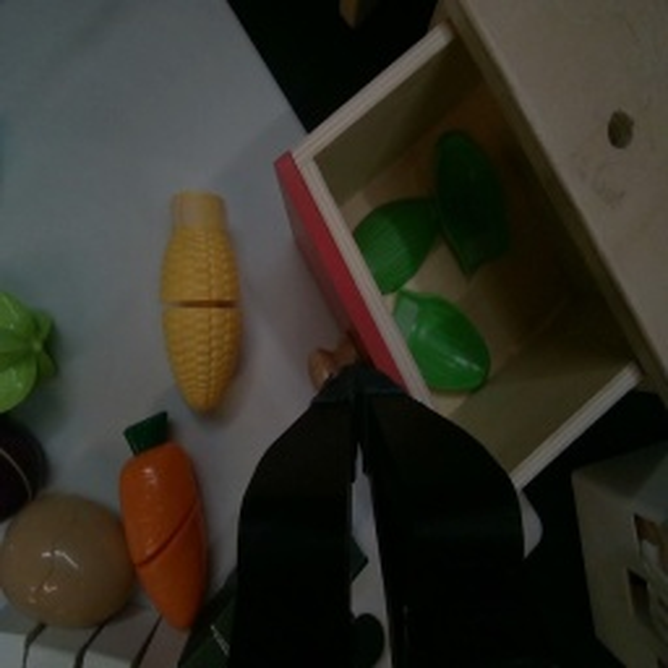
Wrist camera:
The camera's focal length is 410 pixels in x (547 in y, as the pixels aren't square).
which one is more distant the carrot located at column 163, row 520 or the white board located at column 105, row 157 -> The white board.
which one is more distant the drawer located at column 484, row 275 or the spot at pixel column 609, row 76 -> The drawer located at column 484, row 275.
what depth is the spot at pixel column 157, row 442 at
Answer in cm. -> 21.2 centimetres.
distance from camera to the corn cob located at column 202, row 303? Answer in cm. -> 19.8 centimetres.
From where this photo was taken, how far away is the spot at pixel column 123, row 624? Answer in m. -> 0.205 metres.
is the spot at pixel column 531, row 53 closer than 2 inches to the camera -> No.
